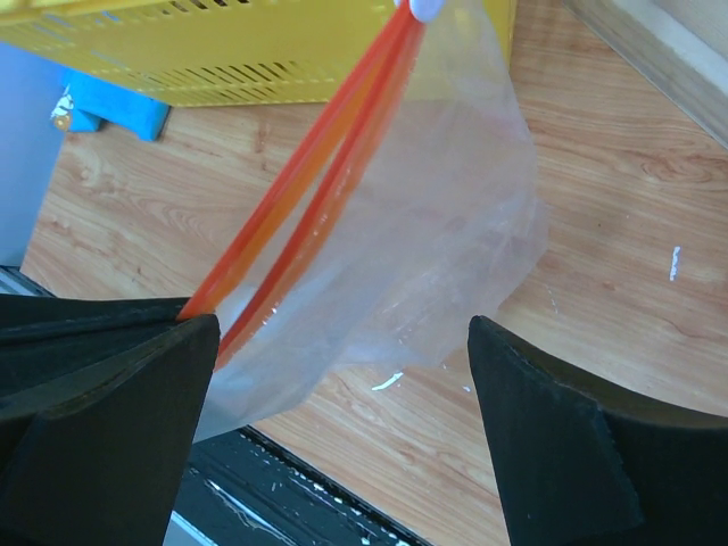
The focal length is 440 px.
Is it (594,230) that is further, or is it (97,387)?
(594,230)

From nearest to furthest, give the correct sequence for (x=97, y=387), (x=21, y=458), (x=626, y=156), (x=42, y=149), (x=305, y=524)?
(x=21, y=458)
(x=97, y=387)
(x=626, y=156)
(x=305, y=524)
(x=42, y=149)

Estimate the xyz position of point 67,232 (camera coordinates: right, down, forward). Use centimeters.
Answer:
(-39.4, -5.0, 59.0)

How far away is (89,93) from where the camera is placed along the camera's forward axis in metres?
0.552

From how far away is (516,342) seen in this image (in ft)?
0.384

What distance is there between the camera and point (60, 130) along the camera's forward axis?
0.643m

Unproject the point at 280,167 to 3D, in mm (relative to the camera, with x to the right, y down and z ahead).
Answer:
(-85, -109, 470)

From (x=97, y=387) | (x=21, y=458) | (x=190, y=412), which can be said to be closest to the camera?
(x=21, y=458)

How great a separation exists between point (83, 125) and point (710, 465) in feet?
2.273

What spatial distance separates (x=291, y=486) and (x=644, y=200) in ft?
1.329

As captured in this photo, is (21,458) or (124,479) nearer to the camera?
(21,458)

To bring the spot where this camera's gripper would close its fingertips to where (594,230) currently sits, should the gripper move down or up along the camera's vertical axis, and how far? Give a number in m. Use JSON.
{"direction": "up", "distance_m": 0.051}

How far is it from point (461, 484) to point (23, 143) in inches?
27.76

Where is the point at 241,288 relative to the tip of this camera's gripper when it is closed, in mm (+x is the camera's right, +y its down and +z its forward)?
(-38, -13, 18)

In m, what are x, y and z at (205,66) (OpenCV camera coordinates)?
(-0.132, -0.174, 0.374)

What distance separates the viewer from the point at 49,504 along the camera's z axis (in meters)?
0.070

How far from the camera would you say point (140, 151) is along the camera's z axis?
0.550 metres

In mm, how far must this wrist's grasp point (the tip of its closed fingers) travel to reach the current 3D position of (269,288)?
36

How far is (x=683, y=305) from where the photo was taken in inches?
12.83

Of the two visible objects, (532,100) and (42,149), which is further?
(42,149)

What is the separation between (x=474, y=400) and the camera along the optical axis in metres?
0.377

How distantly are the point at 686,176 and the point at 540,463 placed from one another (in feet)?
1.106

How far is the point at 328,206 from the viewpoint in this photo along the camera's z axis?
0.517ft

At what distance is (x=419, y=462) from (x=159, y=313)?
1.005ft

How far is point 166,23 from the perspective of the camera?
11.69 inches

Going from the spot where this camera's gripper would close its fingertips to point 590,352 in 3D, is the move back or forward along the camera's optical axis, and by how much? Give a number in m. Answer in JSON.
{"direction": "forward", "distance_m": 0.197}

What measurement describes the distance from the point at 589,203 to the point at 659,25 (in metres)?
0.128
